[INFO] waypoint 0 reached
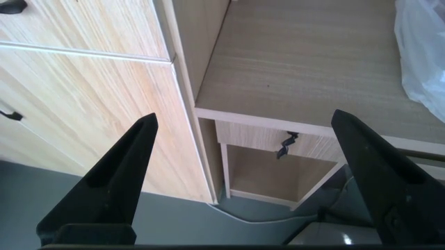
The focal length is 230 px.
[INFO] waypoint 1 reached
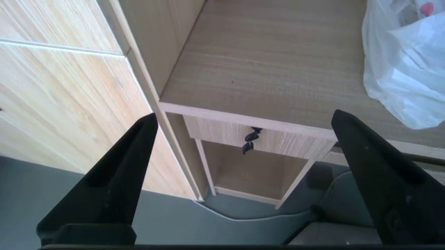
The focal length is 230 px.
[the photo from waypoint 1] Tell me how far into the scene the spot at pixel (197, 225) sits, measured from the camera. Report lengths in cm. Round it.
95 centimetres
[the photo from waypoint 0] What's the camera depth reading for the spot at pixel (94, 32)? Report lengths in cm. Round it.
27 centimetres
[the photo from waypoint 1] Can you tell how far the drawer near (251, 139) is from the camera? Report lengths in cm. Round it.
41 centimetres
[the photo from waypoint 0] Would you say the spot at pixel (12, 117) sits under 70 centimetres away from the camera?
yes
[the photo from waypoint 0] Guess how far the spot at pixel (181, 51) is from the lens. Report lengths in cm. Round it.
29 centimetres
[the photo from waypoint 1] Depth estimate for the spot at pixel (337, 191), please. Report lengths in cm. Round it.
99 centimetres
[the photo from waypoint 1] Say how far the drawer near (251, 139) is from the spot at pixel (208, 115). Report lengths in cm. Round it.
9 centimetres
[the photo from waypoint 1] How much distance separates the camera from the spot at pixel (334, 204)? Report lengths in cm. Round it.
96 centimetres
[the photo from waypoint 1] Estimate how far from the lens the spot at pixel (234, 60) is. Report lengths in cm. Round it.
44 centimetres
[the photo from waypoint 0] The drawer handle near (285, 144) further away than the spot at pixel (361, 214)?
no
